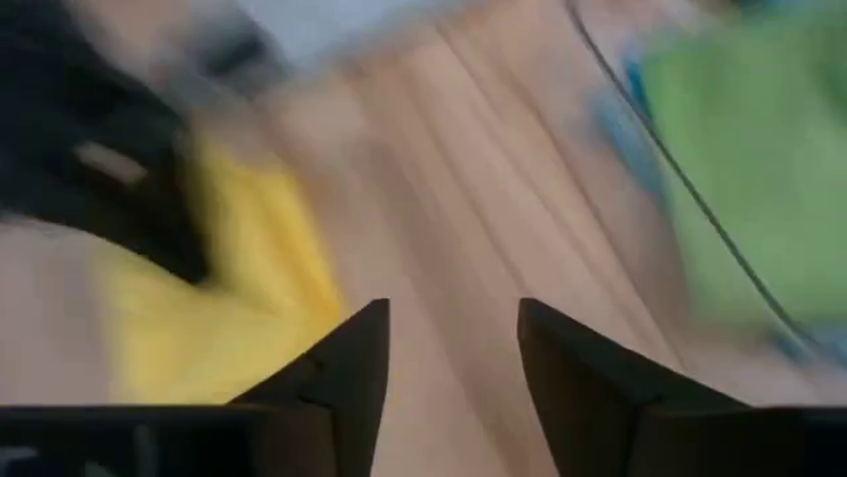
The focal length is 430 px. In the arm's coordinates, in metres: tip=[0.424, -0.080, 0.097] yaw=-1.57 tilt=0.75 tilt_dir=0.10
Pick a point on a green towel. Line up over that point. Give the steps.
Green towel: at (736, 157)
Spot straight below the gripper: (464, 362)
Offset right in the image ≈ 0.126 m
Offset up in the image ≈ 0.086 m
Image right, in the arm's axes = (cos(yaw), sin(yaw)) = (cos(-1.57), sin(-1.57)) = (0.001, -1.000)
Image up, in the arm's axes = (-sin(yaw), cos(yaw)) = (1.000, 0.001)
Move = offset right * image right + offset up * image up = 0.126 * (0.001, -1.000) + 0.086 * (1.000, 0.001) = (0.086, -0.126) m
New position = tip + move = (0.424, -0.080) + (0.086, -0.126) = (0.510, -0.206) m
Distance to move = sqrt(0.086^2 + (-0.126)^2) = 0.153 m
Lined up before moving (within 0.02 m)? 0.153 >= 0.02, so no
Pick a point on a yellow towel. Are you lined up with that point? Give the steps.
Yellow towel: at (204, 338)
Spot straight below the gripper: (464, 362)
Offset right in the image ≈ -0.134 m
Offset up in the image ≈ 0.012 m
Image right, in the arm's axes = (cos(yaw), sin(yaw)) = (cos(-1.57), sin(-1.57)) = (0.001, -1.000)
Image up, in the arm's axes = (-sin(yaw), cos(yaw)) = (1.000, 0.001)
Move = offset right * image right + offset up * image up = -0.134 * (0.001, -1.000) + 0.012 * (1.000, 0.001) = (0.012, 0.134) m
New position = tip + move = (0.424, -0.080) + (0.012, 0.134) = (0.436, 0.054) m
Distance to move = sqrt(0.012^2 + 0.134^2) = 0.135 m
Lined up (within 0.02 m)? 0.135 >= 0.02, so no
